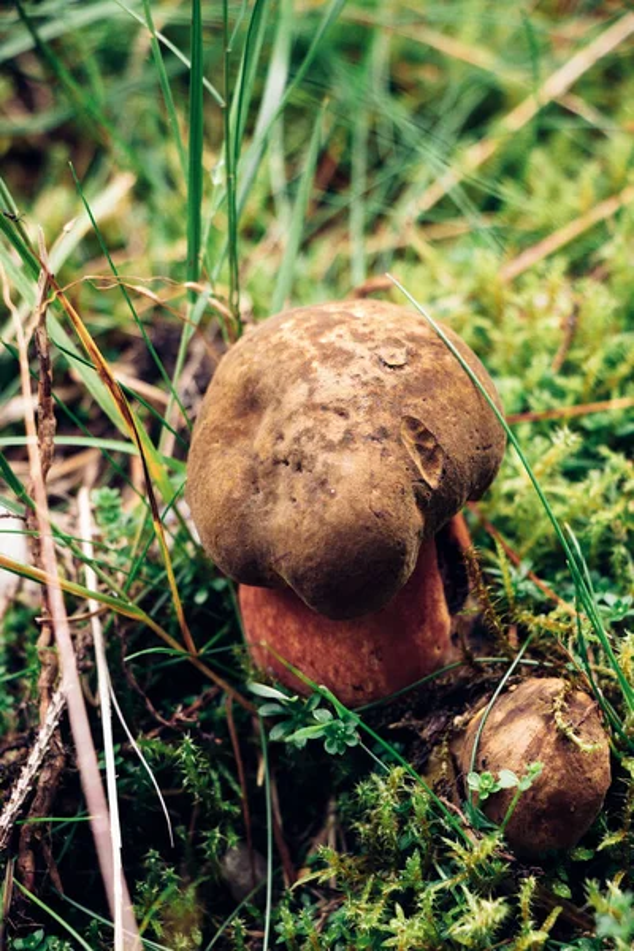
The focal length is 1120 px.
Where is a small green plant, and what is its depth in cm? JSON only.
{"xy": [306, 720], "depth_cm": 30.9}
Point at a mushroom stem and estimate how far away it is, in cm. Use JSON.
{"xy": [355, 639], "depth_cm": 30.5}
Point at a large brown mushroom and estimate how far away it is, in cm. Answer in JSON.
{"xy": [341, 487], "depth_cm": 27.2}
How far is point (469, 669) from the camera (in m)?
0.317
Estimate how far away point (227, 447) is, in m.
0.295
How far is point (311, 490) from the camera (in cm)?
27.5
